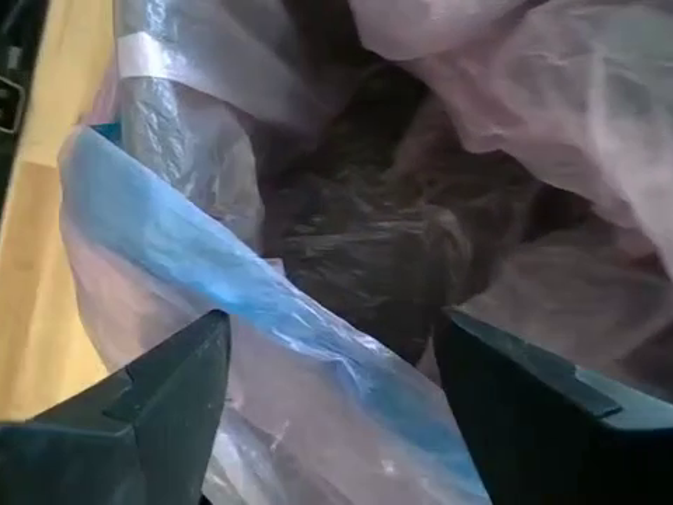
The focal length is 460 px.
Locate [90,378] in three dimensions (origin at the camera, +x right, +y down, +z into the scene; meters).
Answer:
(-0.226, 0.115, 0.395)

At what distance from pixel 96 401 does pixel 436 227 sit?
191mm

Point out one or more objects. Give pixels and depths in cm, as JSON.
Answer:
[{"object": "blue hem", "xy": [254, 316], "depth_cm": 10.3}]

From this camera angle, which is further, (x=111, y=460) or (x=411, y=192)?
(x=411, y=192)

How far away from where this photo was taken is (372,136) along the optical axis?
244 millimetres

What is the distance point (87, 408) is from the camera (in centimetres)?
5.7

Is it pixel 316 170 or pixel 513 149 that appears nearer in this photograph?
pixel 513 149

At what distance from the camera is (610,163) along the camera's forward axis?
124 mm

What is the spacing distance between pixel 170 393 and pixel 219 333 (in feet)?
0.084

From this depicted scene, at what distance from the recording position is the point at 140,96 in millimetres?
117

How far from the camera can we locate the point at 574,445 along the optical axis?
0.210ft

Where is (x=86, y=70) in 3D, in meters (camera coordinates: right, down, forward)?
(-0.233, -0.169, 0.399)

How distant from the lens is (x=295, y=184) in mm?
242

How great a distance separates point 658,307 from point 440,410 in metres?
0.109

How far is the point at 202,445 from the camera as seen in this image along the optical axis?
8.0 cm

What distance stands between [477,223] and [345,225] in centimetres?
6.4

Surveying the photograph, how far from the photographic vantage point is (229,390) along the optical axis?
0.112 meters

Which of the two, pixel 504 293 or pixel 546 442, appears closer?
pixel 546 442
